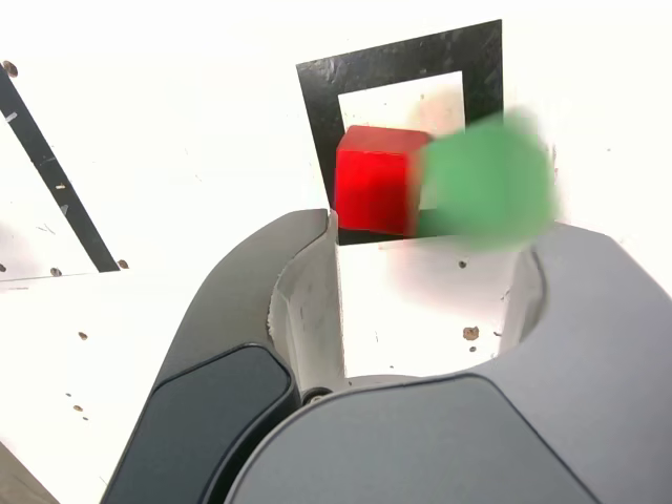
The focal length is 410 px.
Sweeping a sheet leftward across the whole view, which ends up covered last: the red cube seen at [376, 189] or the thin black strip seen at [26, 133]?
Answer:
the thin black strip
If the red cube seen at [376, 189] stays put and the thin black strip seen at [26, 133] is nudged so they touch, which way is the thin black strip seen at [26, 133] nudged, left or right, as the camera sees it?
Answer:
right
